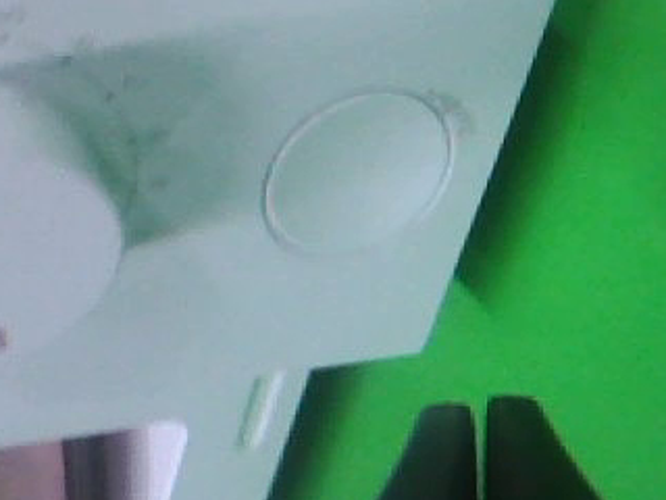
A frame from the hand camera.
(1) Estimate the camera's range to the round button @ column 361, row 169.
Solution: 16.9 cm
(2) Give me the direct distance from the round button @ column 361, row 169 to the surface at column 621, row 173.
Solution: 4.6 cm
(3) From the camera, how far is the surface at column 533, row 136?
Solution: 19.5 cm
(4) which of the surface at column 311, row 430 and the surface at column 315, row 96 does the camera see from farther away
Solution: the surface at column 311, row 430
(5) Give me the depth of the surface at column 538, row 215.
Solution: 19.7 cm
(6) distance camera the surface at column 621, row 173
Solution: 17.6 cm
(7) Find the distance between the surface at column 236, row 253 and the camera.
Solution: 16.9 cm
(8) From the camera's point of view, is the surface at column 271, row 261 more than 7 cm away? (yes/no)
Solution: yes
